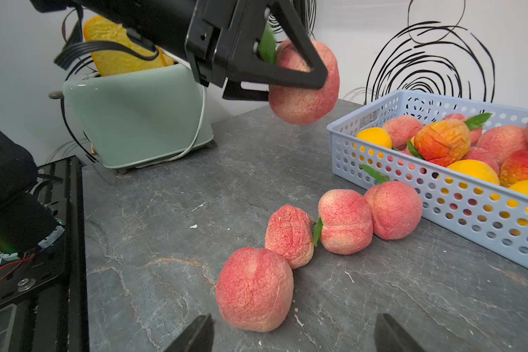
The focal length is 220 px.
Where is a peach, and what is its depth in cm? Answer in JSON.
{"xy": [255, 285], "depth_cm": 19.0}
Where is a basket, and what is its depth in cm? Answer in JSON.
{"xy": [514, 224], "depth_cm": 23.2}
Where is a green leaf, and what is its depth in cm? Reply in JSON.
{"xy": [374, 174], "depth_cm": 28.8}
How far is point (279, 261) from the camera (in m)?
0.209
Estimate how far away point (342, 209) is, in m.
0.245
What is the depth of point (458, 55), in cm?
49.9
